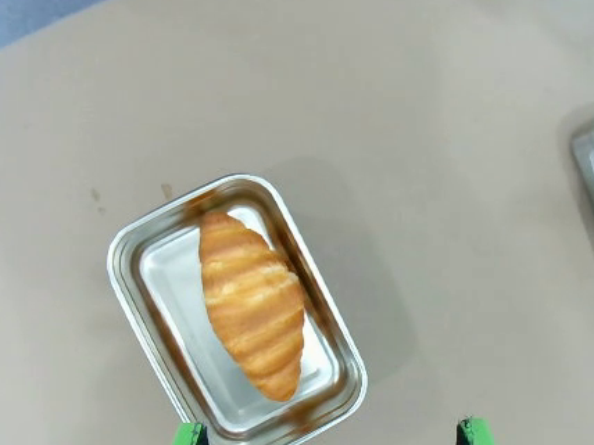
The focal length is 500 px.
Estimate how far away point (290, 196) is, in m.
0.382
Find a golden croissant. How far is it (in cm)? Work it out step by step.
Location: (253, 293)
Opposite edges: (245, 226), (266, 397)
Span in the image = √((266 − 245)² + (397 − 226)²) = 172 px
Physical span ≈ 12.4 cm
Distance from the camera = focal length × physical span / span in the image = 500 × 12.4 / 172 = 36.0 cm
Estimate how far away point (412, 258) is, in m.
0.396
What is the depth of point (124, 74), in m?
0.361
